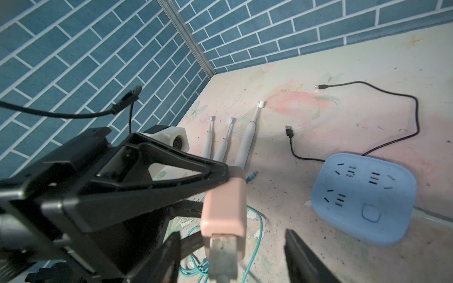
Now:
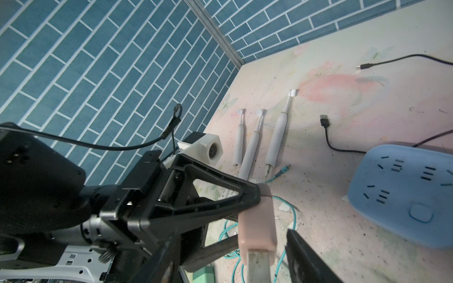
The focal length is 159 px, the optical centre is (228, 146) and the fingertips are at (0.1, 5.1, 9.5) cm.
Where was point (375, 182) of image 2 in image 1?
[334, 187]
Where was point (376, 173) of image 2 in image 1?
[334, 178]
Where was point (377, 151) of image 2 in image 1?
[334, 159]
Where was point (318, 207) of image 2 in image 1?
[284, 213]
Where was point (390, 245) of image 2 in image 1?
[347, 246]
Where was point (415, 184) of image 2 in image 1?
[365, 188]
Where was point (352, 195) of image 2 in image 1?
[314, 199]
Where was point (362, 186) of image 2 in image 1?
[323, 191]
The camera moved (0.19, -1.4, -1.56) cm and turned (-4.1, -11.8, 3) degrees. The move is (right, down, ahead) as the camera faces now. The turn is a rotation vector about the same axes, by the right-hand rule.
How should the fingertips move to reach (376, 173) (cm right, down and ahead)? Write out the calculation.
Same point in image 1: (334, 178)
Lens distortion: small
Corrected for the turn = (334, 178) rotated by (4.1, 11.8, -3) degrees = (390, 164)
Disparity in x = 390 - 376 = 14 px
Pixels from centre = 390 - 228 = 162 px
Depth = (focal length · move right - pixels from centre · move ahead) / disparity = (159 · 0.19 - 162 · (-1.56)) / 14 = (30.21 - (-252.72)) / 14 = 282.93 / 14 = 20.2 cm
Right of the camera ≈ 18.8 cm
Down from the camera ≈ 3.2 cm
Offset = (right, down, depth) - fingertips = (18.8, 3.2, 20.2) - (0.1, 5.1, 9.5) = (18.7, -1.9, 10.7) cm
Between the fingers? no
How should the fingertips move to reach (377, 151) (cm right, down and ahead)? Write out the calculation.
Same point in image 1: (334, 159)
Lens distortion: small
Corrected for the turn = (334, 159) rotated by (4.1, 11.8, -3) degrees = (390, 141)
Disparity in x = 390 - 377 = 13 px
Pixels from centre = 390 - 228 = 162 px
Depth = (focal length · move right - pixels from centre · move ahead) / disparity = (159 · 0.19 - 162 · (-1.56)) / 13 = (30.21 - (-252.72)) / 13 = 282.93 / 13 = 21.8 cm
Right of the camera = (x - centre x) · depth / focal length = (377 - 228) · 21.8 / 159 = 20.4 cm
Down from the camera = (y - centre y) · depth / focal length = (151 - 146) · 21.8 / 159 = 0.7 cm
Offset = (right, down, depth) - fingertips = (20.4, 0.7, 21.8) - (0.1, 5.1, 9.5) = (20.3, -4.4, 12.3) cm
Between the fingers? no
